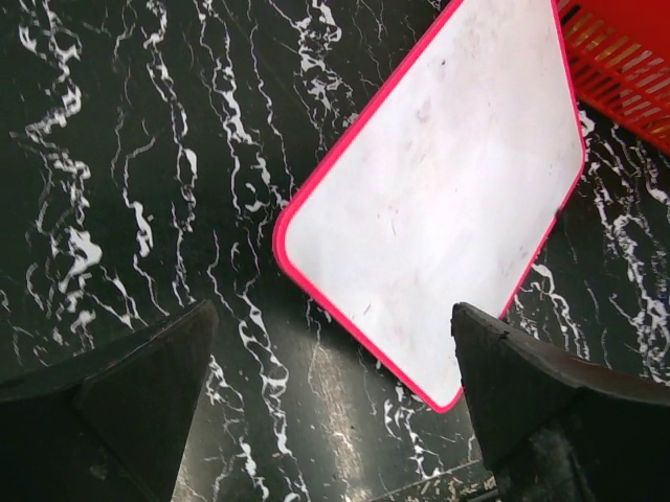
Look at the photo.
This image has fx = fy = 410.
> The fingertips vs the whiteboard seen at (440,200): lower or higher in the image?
In the image, the fingertips appear lower than the whiteboard seen at (440,200).
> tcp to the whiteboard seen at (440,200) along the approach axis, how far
6 inches forward.
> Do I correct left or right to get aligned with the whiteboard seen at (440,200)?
For the whiteboard seen at (440,200), it's right.
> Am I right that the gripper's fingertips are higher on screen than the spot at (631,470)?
Yes.
